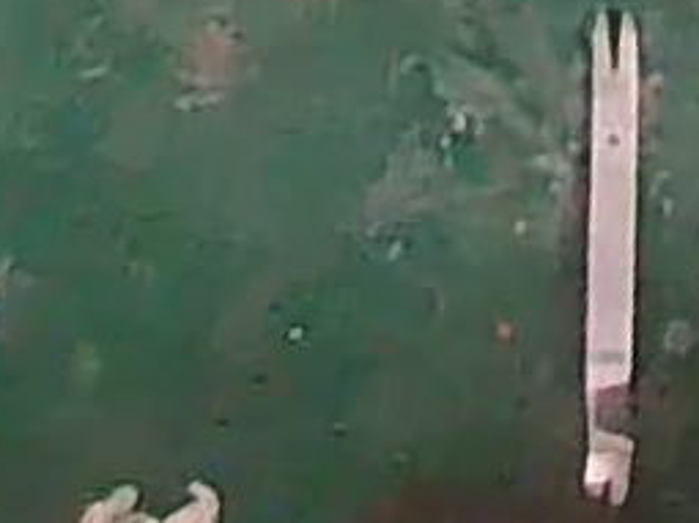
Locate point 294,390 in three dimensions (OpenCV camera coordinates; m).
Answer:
(-0.027, 0.063, 0.908)

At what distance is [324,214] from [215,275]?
65 millimetres

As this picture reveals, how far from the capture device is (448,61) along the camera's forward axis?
89.6 cm

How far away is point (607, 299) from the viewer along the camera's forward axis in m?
0.857

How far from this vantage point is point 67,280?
954mm

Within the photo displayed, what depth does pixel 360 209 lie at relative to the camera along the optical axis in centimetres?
90.6

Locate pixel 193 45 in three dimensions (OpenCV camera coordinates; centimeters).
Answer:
(-8.0, -11.2, 94.4)

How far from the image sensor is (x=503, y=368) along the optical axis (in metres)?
0.876

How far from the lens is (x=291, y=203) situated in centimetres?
92.0

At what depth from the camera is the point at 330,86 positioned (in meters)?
0.915

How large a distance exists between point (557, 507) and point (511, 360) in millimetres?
73

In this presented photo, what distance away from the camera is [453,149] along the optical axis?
893 mm

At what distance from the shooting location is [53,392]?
0.950 m

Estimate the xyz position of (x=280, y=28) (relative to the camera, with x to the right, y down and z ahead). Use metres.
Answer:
(-0.035, -0.119, 0.928)

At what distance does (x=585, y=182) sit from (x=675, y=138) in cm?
4.9

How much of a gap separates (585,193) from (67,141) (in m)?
0.280

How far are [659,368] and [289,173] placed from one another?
0.211 meters

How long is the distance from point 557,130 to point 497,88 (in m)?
0.037
